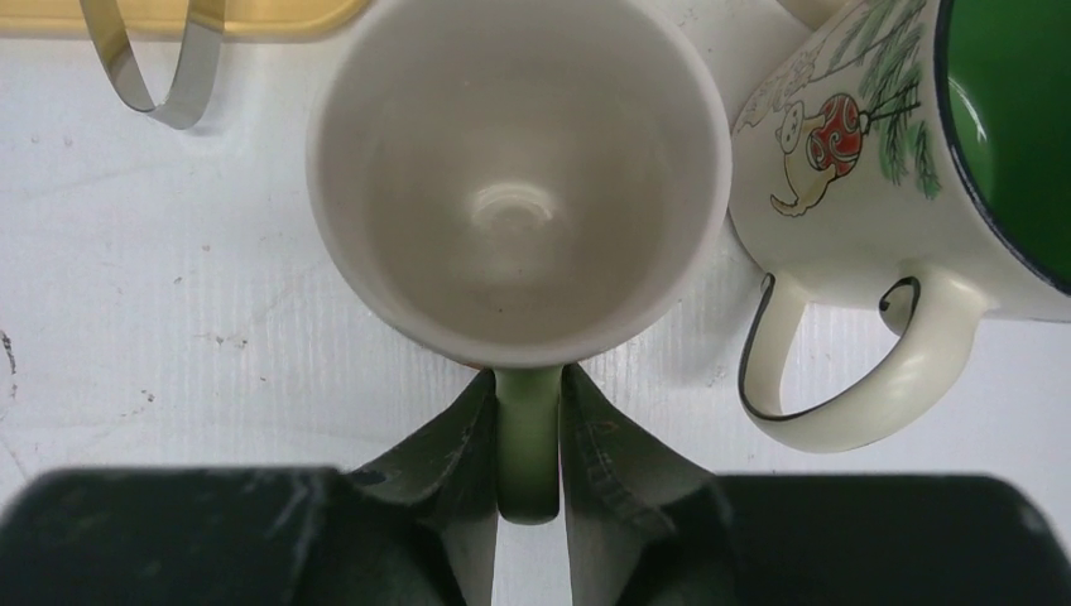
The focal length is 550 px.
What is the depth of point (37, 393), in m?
0.212
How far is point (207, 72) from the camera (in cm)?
19.0
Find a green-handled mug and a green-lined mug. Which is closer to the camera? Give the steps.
Green-handled mug: at (522, 167), depth ~ 15.4 cm
Green-lined mug: at (902, 202), depth ~ 11.7 cm
Compare the depths: 11.7 < 15.4
Closer to the camera: green-lined mug
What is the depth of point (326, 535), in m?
0.039
